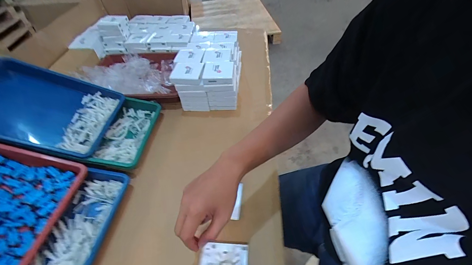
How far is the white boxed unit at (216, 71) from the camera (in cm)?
63.6
